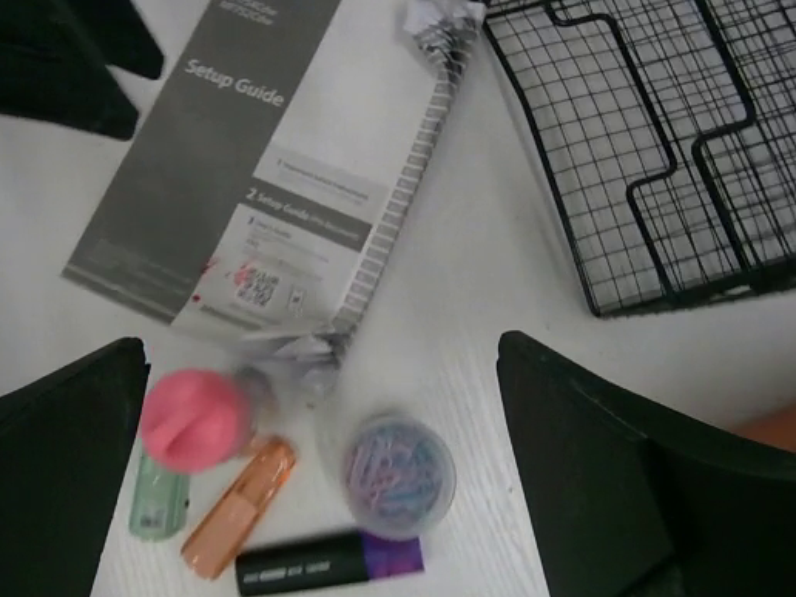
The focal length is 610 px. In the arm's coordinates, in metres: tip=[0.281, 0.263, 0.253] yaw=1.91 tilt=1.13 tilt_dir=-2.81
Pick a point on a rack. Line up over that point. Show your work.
Rack: at (659, 25)
Spot straight below the gripper: (331, 397)
Error right in the image ≈ 0.224 m
Error up in the image ≈ 0.243 m
Image right, in the arm's axes = (cos(yaw), sin(yaw)) = (cos(1.91), sin(1.91)) = (-0.333, 0.943)
Image up, in the arm's axes = (-sin(yaw), cos(yaw)) = (-0.943, -0.333)
Move = error right × image right + error up × image up = 0.224 × (-0.333, 0.943) + 0.243 × (-0.943, -0.333) = (-0.304, 0.130) m
New position = tip + move = (0.281, 0.263) + (-0.304, 0.130) = (-0.023, 0.393) m
Distance to move = √((-0.304)² + 0.130²) = 0.331 m
Lined up to begin with (within 0.02 m)? 0.331 ≥ 0.02, so no
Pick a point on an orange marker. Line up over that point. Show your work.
Orange marker: at (213, 543)
Spot straight below the gripper: (331, 397)
Error right in the image ≈ -0.067 m
Error up in the image ≈ -0.080 m
Image right, in the arm's axes = (cos(yaw), sin(yaw)) = (cos(1.91), sin(1.91)) = (-0.333, 0.943)
Image up, in the arm's axes = (-sin(yaw), cos(yaw)) = (-0.943, -0.333)
Move = error right × image right + error up × image up = -0.067 × (-0.333, 0.943) + (-0.080) × (-0.943, -0.333) = (0.098, -0.037) m
New position = tip + move = (0.281, 0.263) + (0.098, -0.037) = (0.379, 0.226) m
Distance to move = √(0.098² + (-0.037)²) = 0.105 m
Lined up to begin with (within 0.02 m)? 0.105 ≥ 0.02, so no
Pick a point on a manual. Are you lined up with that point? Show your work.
Manual: at (252, 210)
Spot straight below the gripper: (331, 397)
Error right in the image ≈ -0.050 m
Error up in the image ≈ 0.117 m
Image right, in the arm's axes = (cos(yaw), sin(yaw)) = (cos(1.91), sin(1.91)) = (-0.333, 0.943)
Image up, in the arm's axes = (-sin(yaw), cos(yaw)) = (-0.943, -0.333)
Move = error right × image right + error up × image up = -0.050 × (-0.333, 0.943) + 0.117 × (-0.943, -0.333) = (-0.094, -0.086) m
New position = tip + move = (0.281, 0.263) + (-0.094, -0.086) = (0.187, 0.177) m
Distance to move = √((-0.094)² + (-0.086)²) = 0.127 m
Lined up (within 0.02 m)? 0.127 ≥ 0.02, so no
